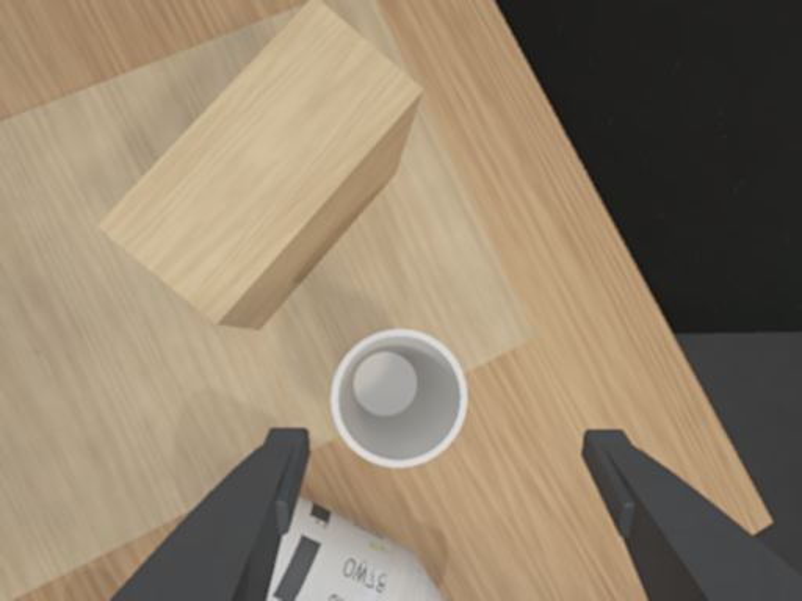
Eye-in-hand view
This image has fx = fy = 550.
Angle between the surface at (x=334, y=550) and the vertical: 48 deg
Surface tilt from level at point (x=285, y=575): 2 deg
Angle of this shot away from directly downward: 8 deg
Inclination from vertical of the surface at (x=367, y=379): 90 deg
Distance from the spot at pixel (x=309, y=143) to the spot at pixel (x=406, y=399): 18 cm
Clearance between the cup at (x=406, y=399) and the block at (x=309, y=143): 5 cm
